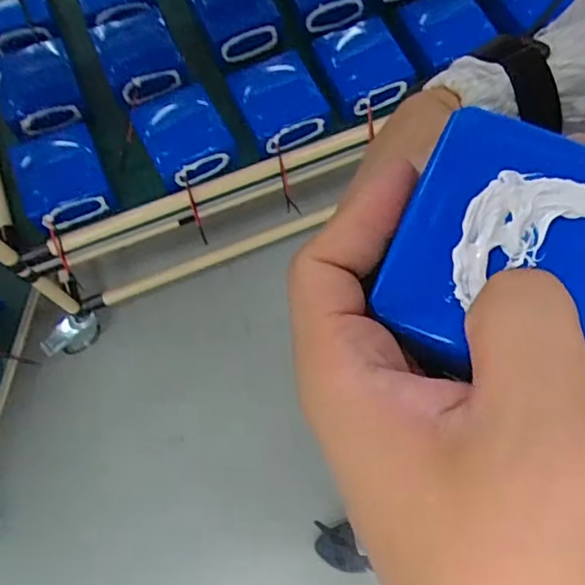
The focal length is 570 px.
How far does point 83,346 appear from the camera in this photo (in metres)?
1.275

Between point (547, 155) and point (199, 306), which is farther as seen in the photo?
point (199, 306)

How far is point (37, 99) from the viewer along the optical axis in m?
1.089

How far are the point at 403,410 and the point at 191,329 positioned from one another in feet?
4.184

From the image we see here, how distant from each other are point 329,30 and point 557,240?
1074mm

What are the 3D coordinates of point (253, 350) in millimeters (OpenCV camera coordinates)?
(-99, 145, 1428)

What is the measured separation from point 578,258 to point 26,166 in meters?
1.018

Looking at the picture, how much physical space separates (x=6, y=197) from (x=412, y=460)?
0.998 metres

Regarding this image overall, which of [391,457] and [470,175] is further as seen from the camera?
[470,175]

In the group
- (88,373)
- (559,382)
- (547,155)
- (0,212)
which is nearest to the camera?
(559,382)

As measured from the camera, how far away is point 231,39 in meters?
1.057

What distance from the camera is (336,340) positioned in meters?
0.154

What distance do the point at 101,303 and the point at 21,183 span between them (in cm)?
30.8

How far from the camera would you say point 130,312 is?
1318 millimetres

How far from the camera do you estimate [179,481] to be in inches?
53.77

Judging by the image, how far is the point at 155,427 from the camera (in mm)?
1352

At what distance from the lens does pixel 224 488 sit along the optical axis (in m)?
1.402

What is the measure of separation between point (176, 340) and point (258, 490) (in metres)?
0.430

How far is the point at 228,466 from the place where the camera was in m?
1.412

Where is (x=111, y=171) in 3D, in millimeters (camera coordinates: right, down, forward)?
(-334, -224, 1055)

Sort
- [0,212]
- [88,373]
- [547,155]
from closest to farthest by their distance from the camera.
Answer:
[547,155] → [0,212] → [88,373]

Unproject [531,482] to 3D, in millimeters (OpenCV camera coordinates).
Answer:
(49, 39, 117)

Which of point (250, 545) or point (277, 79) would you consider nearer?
point (277, 79)
